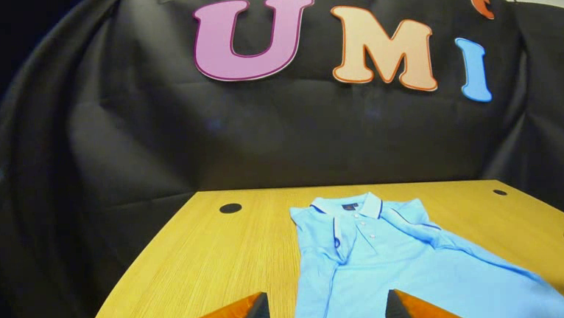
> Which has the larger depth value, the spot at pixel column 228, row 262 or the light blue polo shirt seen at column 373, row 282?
the spot at pixel column 228, row 262
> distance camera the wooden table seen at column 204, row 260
32.2 cm
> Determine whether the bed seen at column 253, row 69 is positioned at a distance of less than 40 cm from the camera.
bed not found
